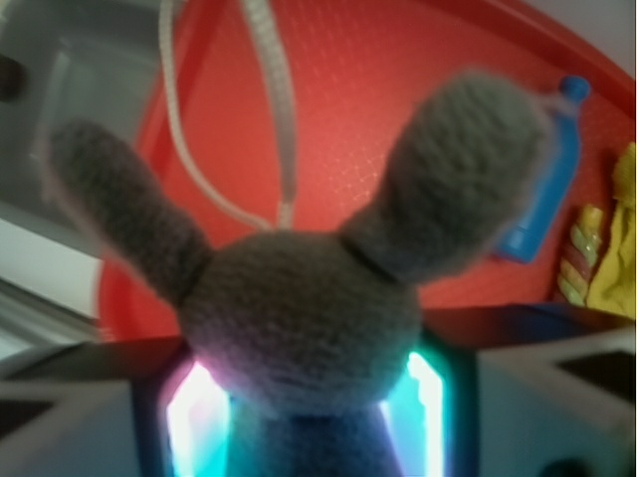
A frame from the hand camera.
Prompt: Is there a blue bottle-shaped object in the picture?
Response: Yes, there is.

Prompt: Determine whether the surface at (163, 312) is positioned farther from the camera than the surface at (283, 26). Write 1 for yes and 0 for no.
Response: 1

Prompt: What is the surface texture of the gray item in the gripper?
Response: Fuzzy and plush-like.

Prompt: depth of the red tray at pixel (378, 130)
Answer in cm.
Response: 19.0

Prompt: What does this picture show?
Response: A robot gripper with glowing lights holds a gray plush toy with long ears above a red tray, with a few colorful items off to the right.

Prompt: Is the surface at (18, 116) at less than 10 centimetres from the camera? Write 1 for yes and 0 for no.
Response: 0

